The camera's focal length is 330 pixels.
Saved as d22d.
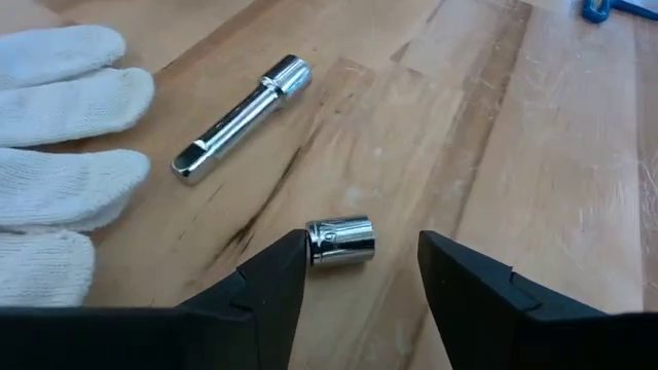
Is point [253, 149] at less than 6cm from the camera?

Nope.

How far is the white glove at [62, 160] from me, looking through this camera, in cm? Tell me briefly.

Its depth is about 11.3cm.

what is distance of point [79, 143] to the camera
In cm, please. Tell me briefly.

Approximately 12.6cm.

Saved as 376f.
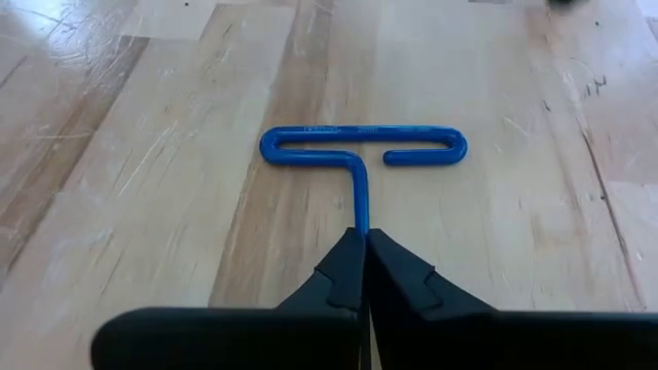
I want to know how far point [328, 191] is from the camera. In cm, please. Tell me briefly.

The depth is 10.9cm.

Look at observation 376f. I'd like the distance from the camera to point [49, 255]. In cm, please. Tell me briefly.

Somewhere near 9.9cm.

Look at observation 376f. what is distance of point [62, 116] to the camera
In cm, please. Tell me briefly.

Looks like 12.1cm.

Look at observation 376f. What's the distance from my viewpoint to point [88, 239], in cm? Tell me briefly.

It's about 10.1cm away.

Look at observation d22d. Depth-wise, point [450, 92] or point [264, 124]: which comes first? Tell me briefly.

Point [264, 124] is closest.

